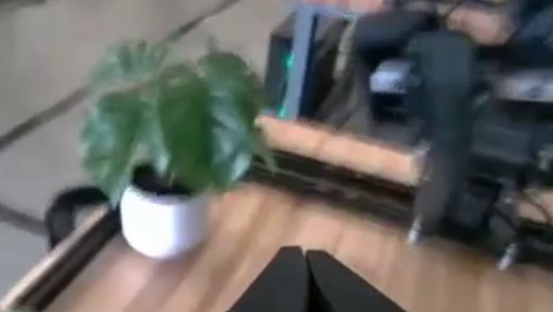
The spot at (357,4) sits 162 cm from the camera.
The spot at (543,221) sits 67 cm from the camera.
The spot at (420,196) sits 68 cm from the camera.
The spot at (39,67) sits 304 cm from the camera.
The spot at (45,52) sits 322 cm from the camera.
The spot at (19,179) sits 213 cm from the camera.
